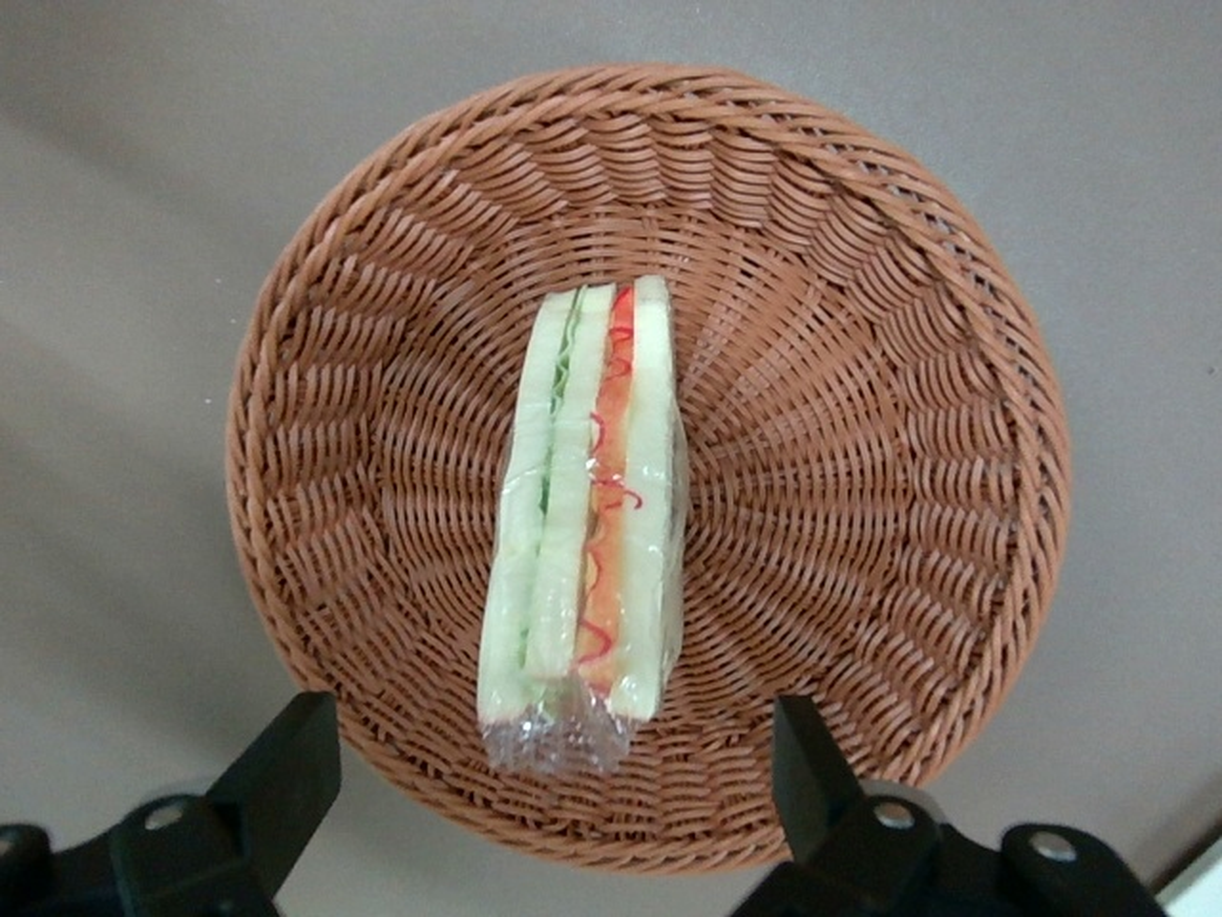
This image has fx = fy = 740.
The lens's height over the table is 29.7 centimetres.
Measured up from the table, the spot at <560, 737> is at 13.0 centimetres.
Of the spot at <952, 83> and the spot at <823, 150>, the spot at <823, 150> is higher.
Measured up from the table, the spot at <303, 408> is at 3.7 centimetres.
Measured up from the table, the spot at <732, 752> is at 2.5 centimetres.
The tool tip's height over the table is 15.4 centimetres.
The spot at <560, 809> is 4.3 centimetres above the table.
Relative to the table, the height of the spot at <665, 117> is 5.0 centimetres.
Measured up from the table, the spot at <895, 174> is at 5.5 centimetres.
